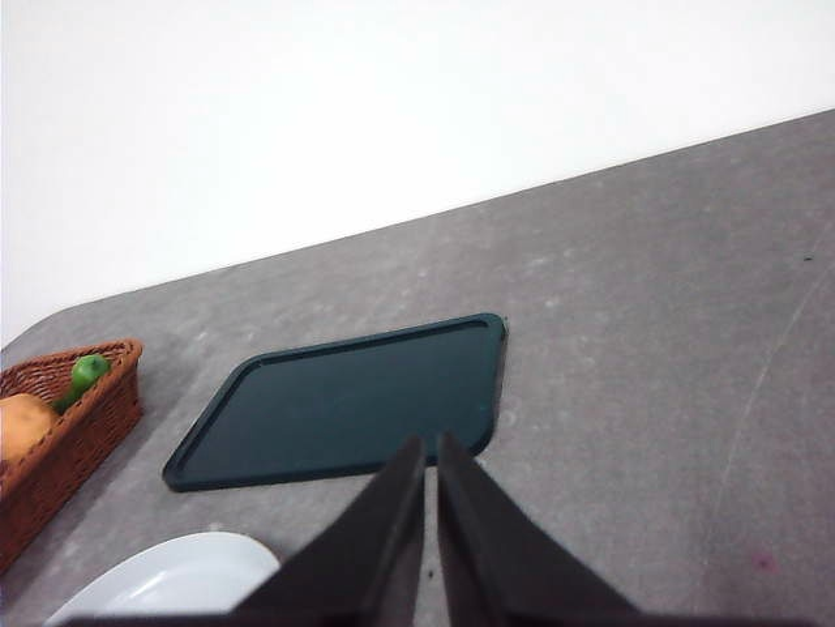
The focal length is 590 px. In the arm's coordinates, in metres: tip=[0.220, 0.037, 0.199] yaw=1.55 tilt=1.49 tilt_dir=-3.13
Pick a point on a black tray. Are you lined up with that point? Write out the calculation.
Black tray: at (346, 399)
Where the gripper would land if lowered straight down: below the picture
Error right in the picture: about -0.129 m
Error up in the picture: about 0.291 m
Picture right, in the arm's axes = (cos(yaw), sin(yaw)) = (cos(1.55), sin(1.55)) = (0.021, 1.000)
Picture up, in the arm's axes = (-sin(yaw), cos(yaw)) = (-1.000, 0.021)
Move = error right * picture right + error up * picture up = -0.129 * (0.021, 1.000) + 0.291 * (-1.000, 0.021) = (-0.294, -0.123) m
New position = tip + move = (0.220, 0.037) + (-0.294, -0.123) = (-0.074, -0.086) m
Distance to move = sqrt((-0.294)^2 + (-0.123)^2) = 0.319 m
Lined up (within 0.02 m)? 0.319 >= 0.02, so no
